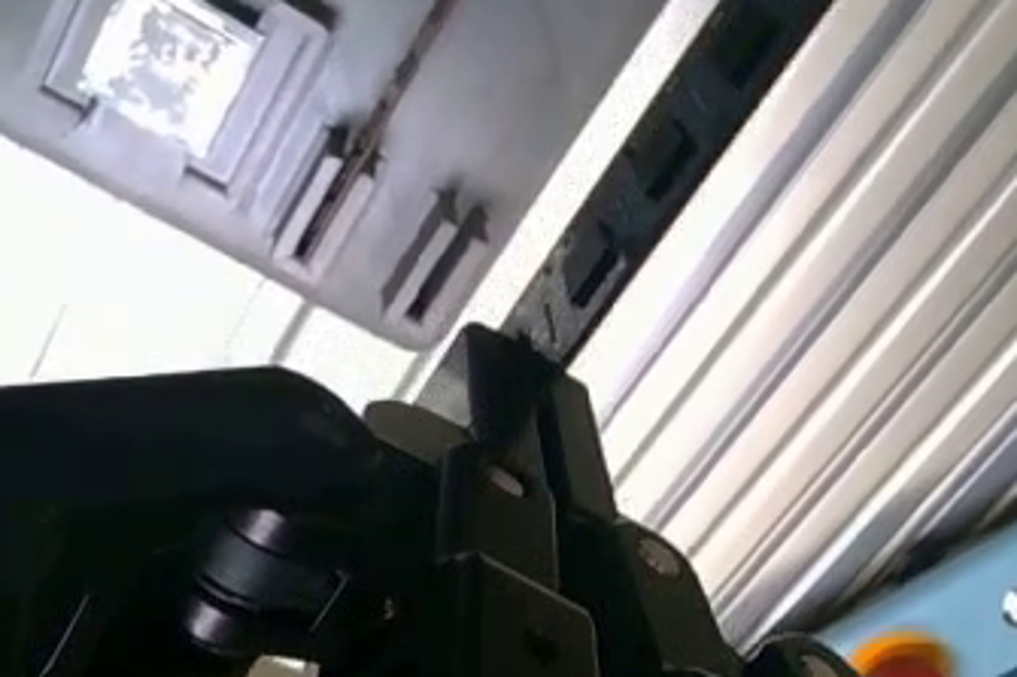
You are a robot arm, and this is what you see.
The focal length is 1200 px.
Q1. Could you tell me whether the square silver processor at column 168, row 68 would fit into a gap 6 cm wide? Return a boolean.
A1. true

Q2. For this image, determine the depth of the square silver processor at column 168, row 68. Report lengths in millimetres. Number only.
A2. 313

